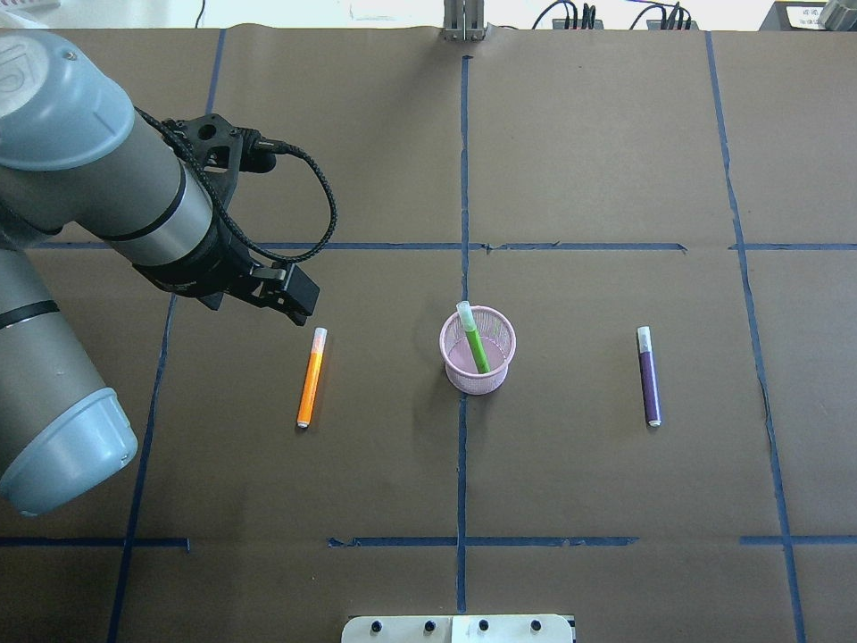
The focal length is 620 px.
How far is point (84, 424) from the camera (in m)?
0.365
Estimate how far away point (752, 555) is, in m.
0.756
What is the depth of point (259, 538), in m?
0.757
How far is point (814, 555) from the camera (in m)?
0.756
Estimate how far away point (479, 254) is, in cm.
89.4
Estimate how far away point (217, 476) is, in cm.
78.2
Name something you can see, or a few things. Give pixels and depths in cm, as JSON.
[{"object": "green highlighter pen", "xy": [464, 311], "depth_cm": 75.4}, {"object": "steel cup", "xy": [837, 15], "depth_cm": 106.7}, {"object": "orange highlighter pen", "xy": [319, 340], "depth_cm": 84.1}, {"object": "purple highlighter pen", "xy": [650, 382], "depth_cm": 81.6}, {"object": "aluminium frame post", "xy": [463, 20], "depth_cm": 99.2}]
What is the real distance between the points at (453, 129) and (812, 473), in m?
0.697
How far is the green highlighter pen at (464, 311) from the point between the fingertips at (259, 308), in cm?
24.2
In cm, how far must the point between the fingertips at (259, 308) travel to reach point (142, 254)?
19.4
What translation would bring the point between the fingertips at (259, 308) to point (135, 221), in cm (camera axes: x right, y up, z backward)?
0.0, 5.0, 22.4
